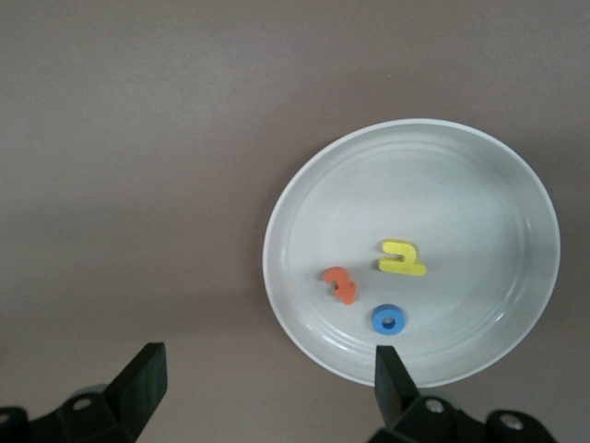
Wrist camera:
- Does the photo show a beige plate? (yes/no)
- yes
- How far does the spot at (x=163, y=72) sit from the spot at (x=135, y=25)? In centimeters, please.
- 3.5 centimetres
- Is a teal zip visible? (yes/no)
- no
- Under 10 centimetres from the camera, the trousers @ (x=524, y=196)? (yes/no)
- trousers not found
